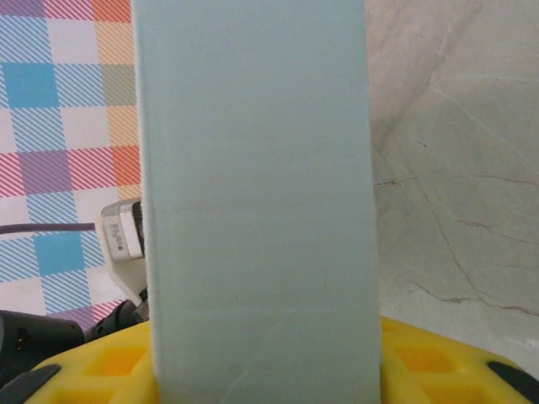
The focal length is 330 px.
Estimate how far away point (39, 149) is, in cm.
67.7
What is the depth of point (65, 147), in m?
0.694
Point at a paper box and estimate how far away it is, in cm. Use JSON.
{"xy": [257, 194], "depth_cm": 6.0}
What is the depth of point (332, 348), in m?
0.060
